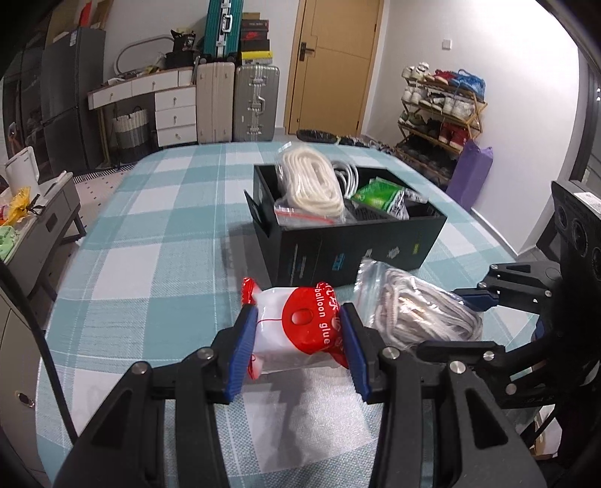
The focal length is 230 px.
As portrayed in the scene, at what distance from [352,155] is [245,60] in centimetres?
158.4

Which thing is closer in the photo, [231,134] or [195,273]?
[195,273]

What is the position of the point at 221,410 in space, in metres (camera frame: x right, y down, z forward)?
(-0.051, 0.105, 0.118)

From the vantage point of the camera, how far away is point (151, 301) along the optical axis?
6.70 inches

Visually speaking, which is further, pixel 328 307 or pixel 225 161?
pixel 225 161

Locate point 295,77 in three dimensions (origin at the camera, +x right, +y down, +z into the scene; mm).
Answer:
(-43, -1714, 1830)

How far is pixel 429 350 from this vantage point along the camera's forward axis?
0.12m

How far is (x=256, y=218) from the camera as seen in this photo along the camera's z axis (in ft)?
0.62

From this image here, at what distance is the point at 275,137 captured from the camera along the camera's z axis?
2064mm

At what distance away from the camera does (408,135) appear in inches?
66.44

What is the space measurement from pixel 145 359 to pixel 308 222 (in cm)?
16.3

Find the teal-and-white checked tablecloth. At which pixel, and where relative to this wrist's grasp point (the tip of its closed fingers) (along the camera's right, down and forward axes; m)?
(158, 243), offset (-0.159, -0.042, 0.095)

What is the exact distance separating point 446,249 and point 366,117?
2.61 m

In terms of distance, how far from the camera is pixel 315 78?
6.181 ft

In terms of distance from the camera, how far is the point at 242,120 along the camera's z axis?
5.256 ft

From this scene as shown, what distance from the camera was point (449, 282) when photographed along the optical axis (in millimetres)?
237

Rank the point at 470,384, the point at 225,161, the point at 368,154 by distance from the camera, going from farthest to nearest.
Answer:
the point at 368,154 → the point at 225,161 → the point at 470,384

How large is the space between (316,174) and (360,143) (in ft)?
6.59
